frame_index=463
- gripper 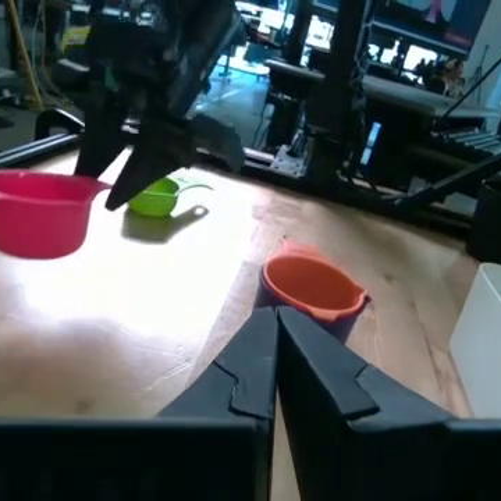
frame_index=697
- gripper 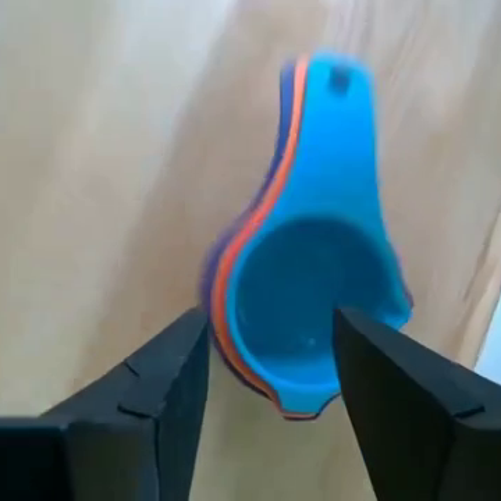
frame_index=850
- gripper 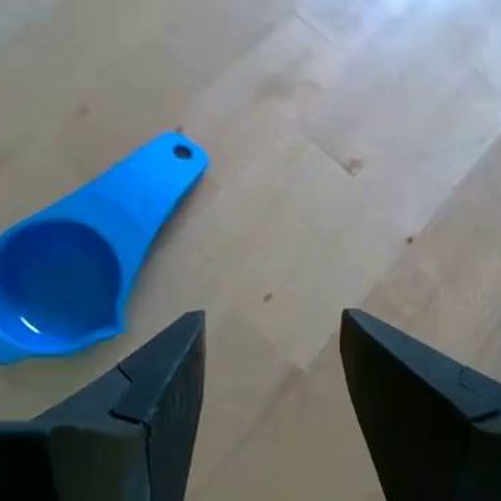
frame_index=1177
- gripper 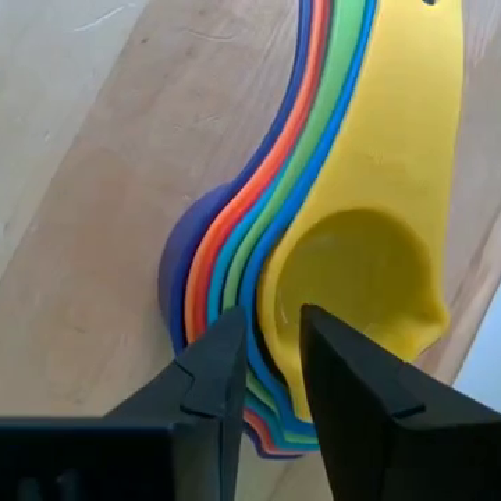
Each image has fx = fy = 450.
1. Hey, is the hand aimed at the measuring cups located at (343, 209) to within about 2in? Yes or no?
Yes
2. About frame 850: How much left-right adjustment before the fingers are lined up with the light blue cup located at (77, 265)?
Left: 3in
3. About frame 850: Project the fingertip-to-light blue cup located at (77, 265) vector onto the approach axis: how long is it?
4in
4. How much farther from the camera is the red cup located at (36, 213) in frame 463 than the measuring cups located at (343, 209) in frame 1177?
7in
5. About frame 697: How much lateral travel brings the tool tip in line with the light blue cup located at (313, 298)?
Right: 1in
